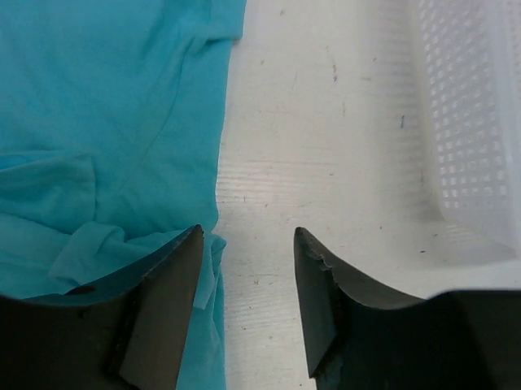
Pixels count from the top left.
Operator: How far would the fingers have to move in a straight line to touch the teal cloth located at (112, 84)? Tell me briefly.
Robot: 0.168 metres, roughly.
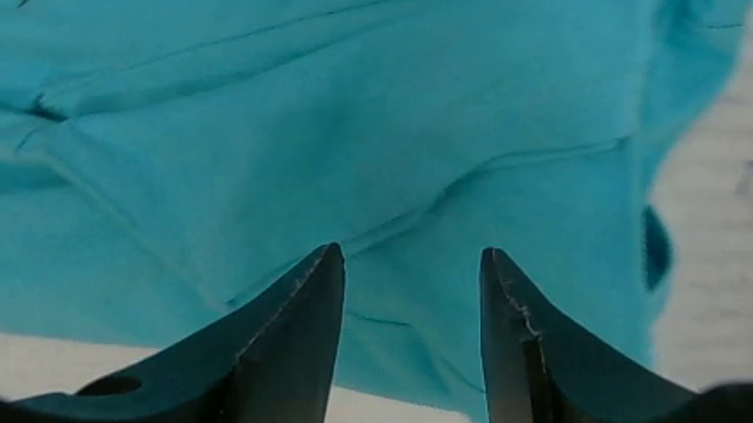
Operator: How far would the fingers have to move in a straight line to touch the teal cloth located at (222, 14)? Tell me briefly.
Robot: 0.110 metres, roughly.
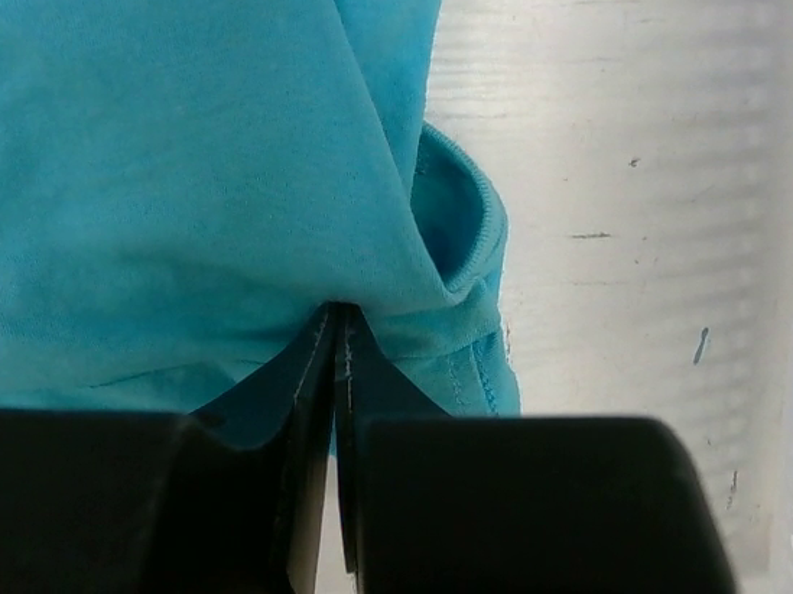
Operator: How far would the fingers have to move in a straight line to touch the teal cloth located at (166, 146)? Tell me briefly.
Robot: 0.060 metres, roughly.
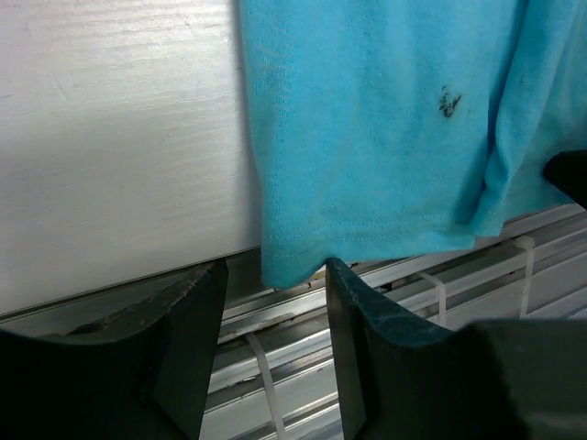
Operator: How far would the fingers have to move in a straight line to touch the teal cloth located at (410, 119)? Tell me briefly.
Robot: 0.079 metres, roughly.
